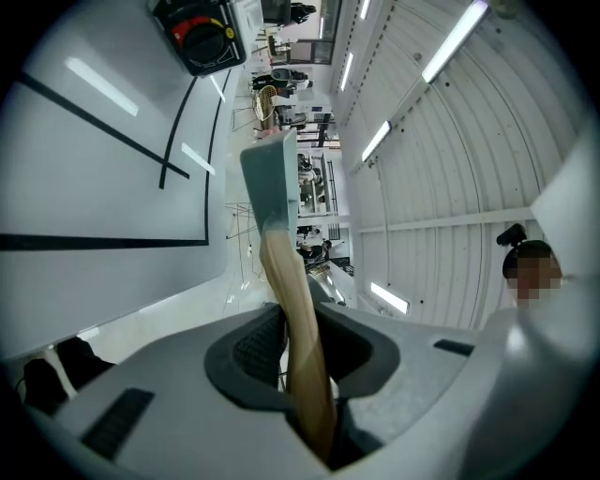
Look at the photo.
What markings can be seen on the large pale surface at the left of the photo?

It has straight black lines running across it, some of which meet or cross.

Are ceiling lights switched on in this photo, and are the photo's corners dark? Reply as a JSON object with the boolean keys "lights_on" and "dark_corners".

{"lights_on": true, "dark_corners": true}

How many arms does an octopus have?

Eight arms

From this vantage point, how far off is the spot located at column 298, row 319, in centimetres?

8 centimetres

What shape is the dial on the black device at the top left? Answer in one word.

Round

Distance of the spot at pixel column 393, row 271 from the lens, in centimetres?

266 centimetres

